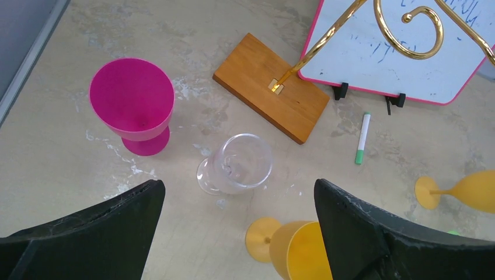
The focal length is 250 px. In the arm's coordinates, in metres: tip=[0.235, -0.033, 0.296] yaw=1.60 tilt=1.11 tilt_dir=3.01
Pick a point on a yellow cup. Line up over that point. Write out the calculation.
Yellow cup: at (297, 247)
Going straight down, the gripper lands at: (192, 199)
Gap right in the image ≈ 0.137 m
Gap up in the image ≈ -0.068 m
Image right, in the arm's axes = (cos(yaw), sin(yaw)) = (cos(1.60), sin(1.60)) = (-0.029, 1.000)
Image up, in the arm's axes = (-sin(yaw), cos(yaw)) = (-1.000, -0.029)
Move = gap right * image right + gap up * image up = 0.137 * (-0.029, 1.000) + (-0.068) * (-1.000, -0.029) = (0.064, 0.139) m
New position = tip + move = (0.235, -0.033) + (0.064, 0.139) = (0.299, 0.106) m
Length of the move = sqrt(0.064^2 + 0.139^2) = 0.153 m
Already lined up (within 0.02 m)? 0.153 >= 0.02, so no
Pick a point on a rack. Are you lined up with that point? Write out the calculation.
Rack: at (271, 87)
Going straight down, the gripper lands at: (192, 199)
Gap right in the image ≈ 0.133 m
Gap up in the image ≈ 0.208 m
Image right, in the arm's axes = (cos(yaw), sin(yaw)) = (cos(1.60), sin(1.60)) = (-0.029, 1.000)
Image up, in the arm's axes = (-sin(yaw), cos(yaw)) = (-1.000, -0.029)
Move = gap right * image right + gap up * image up = 0.133 * (-0.029, 1.000) + 0.208 * (-1.000, -0.029) = (-0.212, 0.127) m
New position = tip + move = (0.235, -0.033) + (-0.212, 0.127) = (0.023, 0.094) m
Length of the move = sqrt((-0.212)^2 + 0.127^2) = 0.247 m
Lined up (within 0.02 m)? 0.247 >= 0.02, so no
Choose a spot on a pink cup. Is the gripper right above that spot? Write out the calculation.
Pink cup: at (131, 102)
Going straight down, the gripper lands at: (192, 199)
Gap right in the image ≈ -0.094 m
Gap up in the image ≈ 0.116 m
Image right, in the arm's axes = (cos(yaw), sin(yaw)) = (cos(1.60), sin(1.60)) = (-0.029, 1.000)
Image up, in the arm's axes = (-sin(yaw), cos(yaw)) = (-1.000, -0.029)
Move = gap right * image right + gap up * image up = -0.094 * (-0.029, 1.000) + 0.116 * (-1.000, -0.029) = (-0.113, -0.097) m
New position = tip + move = (0.235, -0.033) + (-0.113, -0.097) = (0.122, -0.130) m
Length of the move = sqrt((-0.113)^2 + (-0.097)^2) = 0.149 m
Lined up (within 0.02 m)? 0.149 >= 0.02, so no
